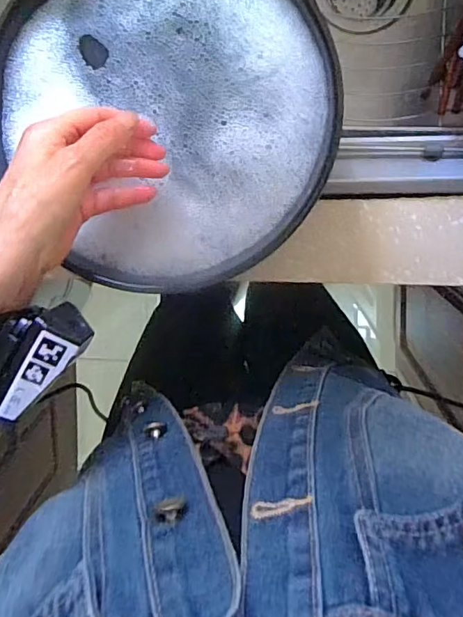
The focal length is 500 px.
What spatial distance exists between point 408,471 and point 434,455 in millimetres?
18

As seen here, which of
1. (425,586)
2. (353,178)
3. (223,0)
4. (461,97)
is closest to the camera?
(425,586)

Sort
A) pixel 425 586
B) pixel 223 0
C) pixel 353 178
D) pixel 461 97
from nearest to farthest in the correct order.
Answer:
1. pixel 425 586
2. pixel 223 0
3. pixel 353 178
4. pixel 461 97

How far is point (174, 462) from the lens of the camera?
319mm

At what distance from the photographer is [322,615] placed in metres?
0.217

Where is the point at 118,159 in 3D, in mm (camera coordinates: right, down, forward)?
(-82, -112, 341)

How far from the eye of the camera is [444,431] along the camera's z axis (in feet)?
0.974

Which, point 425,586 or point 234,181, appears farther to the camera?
point 234,181

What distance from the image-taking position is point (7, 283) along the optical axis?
0.273m

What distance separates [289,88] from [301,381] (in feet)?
0.746

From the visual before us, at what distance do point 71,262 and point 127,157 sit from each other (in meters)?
0.098

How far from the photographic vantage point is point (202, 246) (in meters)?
0.385

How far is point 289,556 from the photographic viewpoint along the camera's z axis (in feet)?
0.799

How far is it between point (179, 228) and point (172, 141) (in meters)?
0.070

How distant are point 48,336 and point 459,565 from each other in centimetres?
21.9

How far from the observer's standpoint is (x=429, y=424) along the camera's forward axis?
30.7 centimetres

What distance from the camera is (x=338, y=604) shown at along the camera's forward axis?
0.217m

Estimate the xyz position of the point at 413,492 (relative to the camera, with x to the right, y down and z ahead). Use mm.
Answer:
(85, 79, 269)

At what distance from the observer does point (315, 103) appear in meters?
0.345

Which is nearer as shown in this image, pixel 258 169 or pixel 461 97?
pixel 258 169

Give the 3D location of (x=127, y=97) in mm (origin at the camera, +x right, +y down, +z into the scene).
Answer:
(-84, -172, 363)

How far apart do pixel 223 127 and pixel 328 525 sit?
263mm

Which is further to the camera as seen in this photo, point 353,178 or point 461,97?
point 461,97
